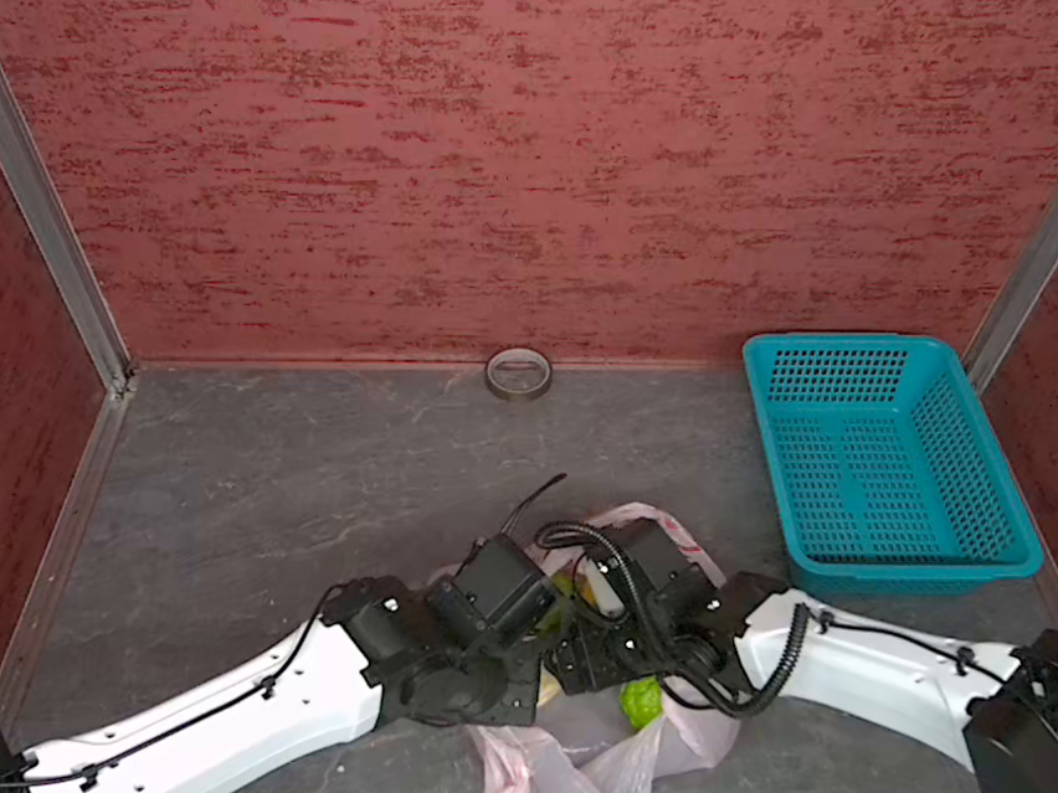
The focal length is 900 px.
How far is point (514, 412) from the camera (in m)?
1.204
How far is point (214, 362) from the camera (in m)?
1.258
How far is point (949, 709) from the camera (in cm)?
51.1
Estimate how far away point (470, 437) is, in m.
1.167
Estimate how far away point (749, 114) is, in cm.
97.9
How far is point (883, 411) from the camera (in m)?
1.181
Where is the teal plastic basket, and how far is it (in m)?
(890, 474), 1.130 m
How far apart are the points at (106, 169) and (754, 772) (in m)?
0.970
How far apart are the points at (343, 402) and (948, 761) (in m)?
0.820
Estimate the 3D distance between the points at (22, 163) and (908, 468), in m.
1.110
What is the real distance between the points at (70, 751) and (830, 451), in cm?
96.1
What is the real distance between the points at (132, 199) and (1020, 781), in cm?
104.6
